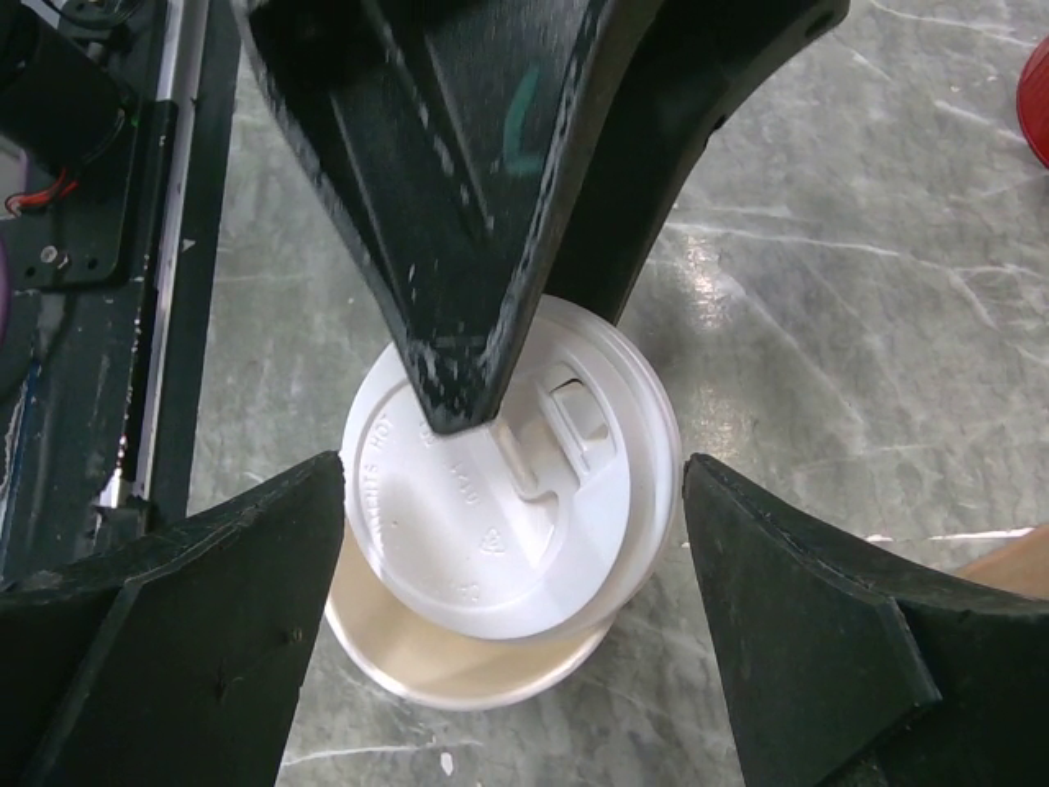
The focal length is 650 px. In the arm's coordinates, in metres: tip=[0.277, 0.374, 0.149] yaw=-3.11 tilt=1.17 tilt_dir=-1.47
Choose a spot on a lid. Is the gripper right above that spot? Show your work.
Lid: pixel (489, 525)
Going straight down, the gripper lands at: (513, 469)
Error right in the picture ≈ -0.007 m
Error up in the picture ≈ -0.012 m
Picture right, in the arm's axes = (cos(yaw), sin(yaw)) = (cos(-3.11), sin(-3.11)) = (-1.000, -0.032)
Picture up, in the arm's axes = (-sin(yaw), cos(yaw)) = (0.032, -1.000)
Move = error right × picture right + error up × picture up = -0.007 × (-1.000, -0.032) + (-0.012) × (0.032, -1.000) = (0.007, 0.012) m
New position = tip + move = (0.277, 0.374) + (0.007, 0.012) = (0.284, 0.386) m
Distance to move = √(0.007² + 0.012²) = 0.014 m
Lined up (within 0.02 m)? 0.014 < 0.02, so yes
